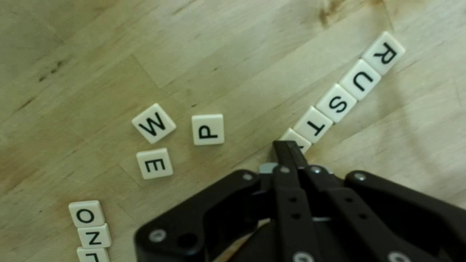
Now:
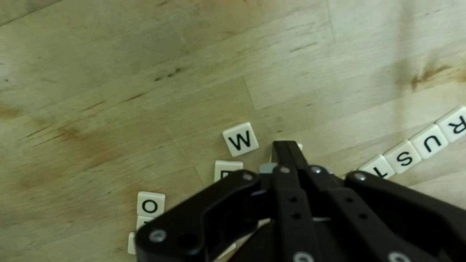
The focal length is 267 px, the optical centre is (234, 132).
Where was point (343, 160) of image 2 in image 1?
[274, 121]
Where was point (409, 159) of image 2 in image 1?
[343, 104]
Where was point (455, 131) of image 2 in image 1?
[383, 61]
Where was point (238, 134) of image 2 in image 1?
[148, 119]
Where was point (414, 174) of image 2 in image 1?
[356, 119]
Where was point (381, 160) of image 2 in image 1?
[313, 111]
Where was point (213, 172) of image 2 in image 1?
[138, 165]
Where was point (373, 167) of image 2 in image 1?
[307, 121]
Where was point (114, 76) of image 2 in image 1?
out of view
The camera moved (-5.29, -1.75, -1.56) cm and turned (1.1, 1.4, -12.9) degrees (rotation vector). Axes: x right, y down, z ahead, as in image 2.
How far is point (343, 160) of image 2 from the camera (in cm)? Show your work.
Same point in image 1: (274, 121)
Lens distortion: small
Without the rotation = (274, 121) rotated by (-1.1, -1.4, 12.9) degrees = (268, 135)
Shift in x = 268 - 343 = -75 px
Pixels from centre = 268 - 234 = 34 px
Depth = (focal length · move right - pixels from centre · move ahead) / shift = (267 · (-5.29) - 34 · (-1.56)) / (-75) = (-1412.43 - (-53.04)) / (-75) = -1359.39 / (-75) = 18.1 cm
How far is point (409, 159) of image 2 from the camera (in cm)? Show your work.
Same point in image 1: (343, 104)
Lens distortion: small
Without the rotation = (343, 104) rotated by (-1.1, -1.4, 12.9) degrees = (338, 133)
Shift in x = 338 - 409 = -71 px
Pixels from centre = 338 - 234 = 104 px
Depth = (focal length · move right - pixels from centre · move ahead) / shift = (267 · (-5.29) - 104 · (-1.56)) / (-71) = (-1412.43 - (-162.24)) / (-71) = -1250.19 / (-71) = 17.6 cm
